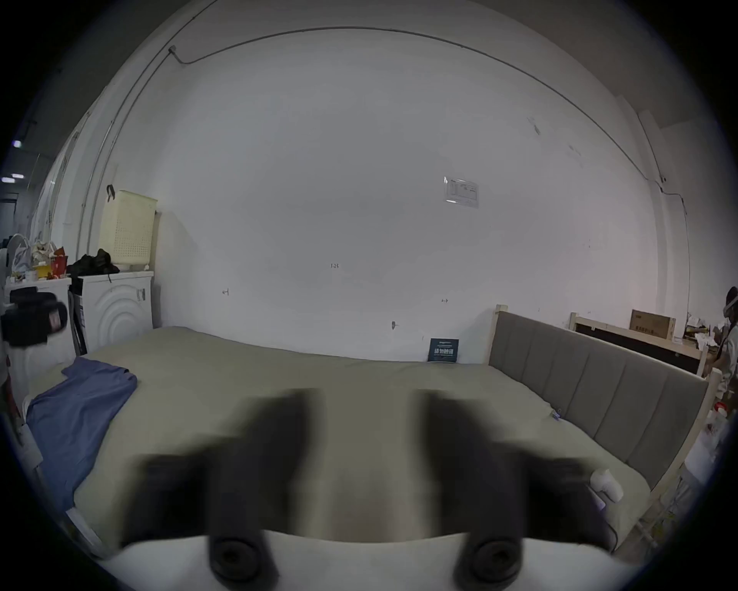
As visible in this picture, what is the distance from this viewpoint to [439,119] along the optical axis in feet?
3.424

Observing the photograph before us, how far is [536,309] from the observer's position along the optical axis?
46.91 inches

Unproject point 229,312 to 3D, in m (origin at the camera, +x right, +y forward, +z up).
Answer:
(-0.808, 1.101, -0.093)

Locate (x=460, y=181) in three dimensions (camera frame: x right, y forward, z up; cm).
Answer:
(53.5, 109.3, 66.9)

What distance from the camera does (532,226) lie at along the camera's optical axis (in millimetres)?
1137

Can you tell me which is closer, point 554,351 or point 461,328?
point 554,351

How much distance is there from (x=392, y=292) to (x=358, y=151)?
81.1 cm

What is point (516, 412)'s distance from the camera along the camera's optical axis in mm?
563

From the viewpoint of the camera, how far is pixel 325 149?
1038 millimetres

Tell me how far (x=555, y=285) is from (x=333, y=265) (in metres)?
1.511

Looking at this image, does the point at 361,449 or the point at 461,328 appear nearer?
the point at 361,449

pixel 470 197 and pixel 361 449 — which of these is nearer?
pixel 361 449

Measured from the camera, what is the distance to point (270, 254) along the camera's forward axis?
3.555ft

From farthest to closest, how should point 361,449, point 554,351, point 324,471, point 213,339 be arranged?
point 213,339
point 554,351
point 361,449
point 324,471

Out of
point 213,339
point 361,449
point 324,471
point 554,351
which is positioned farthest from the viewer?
point 213,339

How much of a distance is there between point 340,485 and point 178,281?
4.827ft

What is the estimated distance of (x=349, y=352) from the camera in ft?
3.770

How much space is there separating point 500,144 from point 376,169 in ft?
3.011

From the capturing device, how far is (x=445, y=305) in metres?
1.155

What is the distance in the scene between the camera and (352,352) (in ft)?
3.773

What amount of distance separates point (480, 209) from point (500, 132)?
0.696 metres

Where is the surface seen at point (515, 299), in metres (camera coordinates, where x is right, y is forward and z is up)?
(0.916, 1.174, -0.024)

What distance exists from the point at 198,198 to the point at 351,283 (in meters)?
1.143
